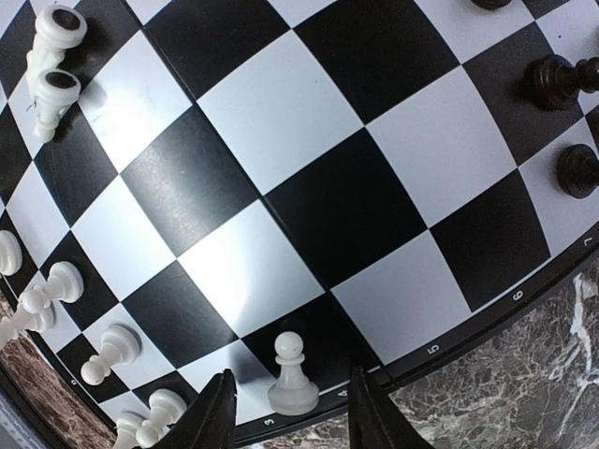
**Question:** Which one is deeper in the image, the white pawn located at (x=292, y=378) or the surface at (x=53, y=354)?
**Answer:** The surface at (x=53, y=354) is the more distant one.

